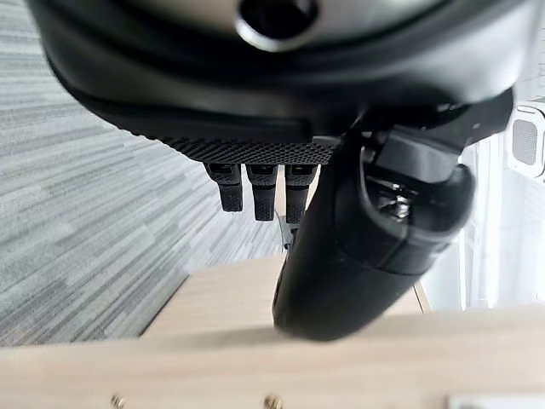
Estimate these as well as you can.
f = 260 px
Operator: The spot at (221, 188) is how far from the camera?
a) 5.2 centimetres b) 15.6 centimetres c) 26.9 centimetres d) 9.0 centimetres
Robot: b)
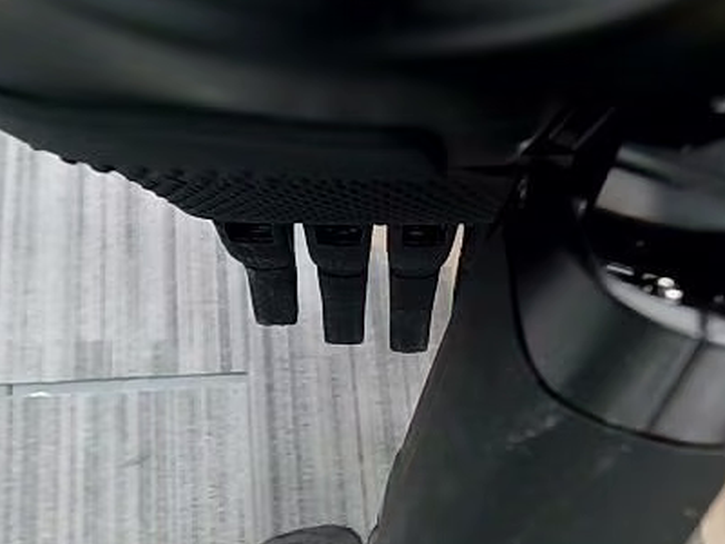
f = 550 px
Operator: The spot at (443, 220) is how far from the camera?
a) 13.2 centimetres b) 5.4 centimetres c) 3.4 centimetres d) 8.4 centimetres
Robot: d)
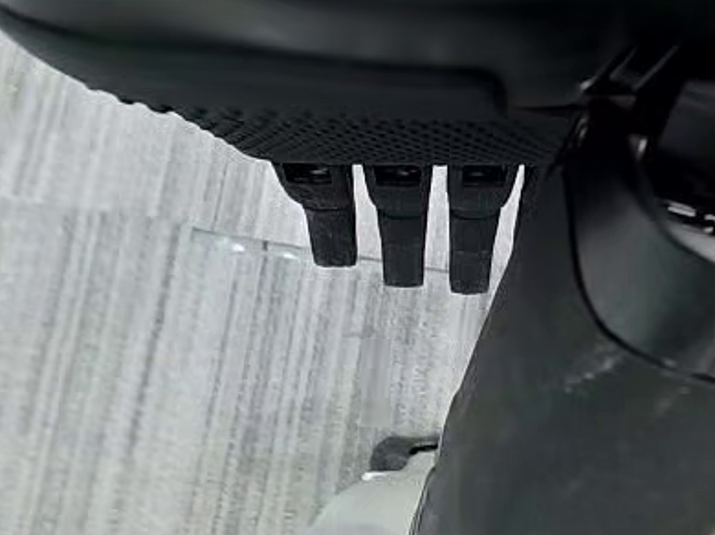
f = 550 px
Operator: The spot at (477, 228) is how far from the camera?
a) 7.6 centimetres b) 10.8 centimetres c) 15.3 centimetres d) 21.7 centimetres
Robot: c)
